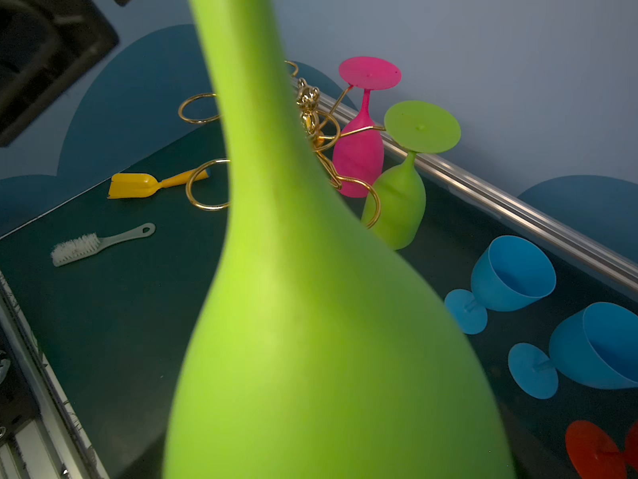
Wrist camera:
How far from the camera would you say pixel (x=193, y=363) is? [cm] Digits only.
7.0
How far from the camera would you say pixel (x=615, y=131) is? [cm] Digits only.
36.1
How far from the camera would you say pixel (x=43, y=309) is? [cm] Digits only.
49.7
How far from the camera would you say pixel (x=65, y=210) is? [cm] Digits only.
60.5
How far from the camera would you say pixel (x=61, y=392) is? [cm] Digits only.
43.1
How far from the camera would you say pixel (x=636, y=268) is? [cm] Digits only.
42.2
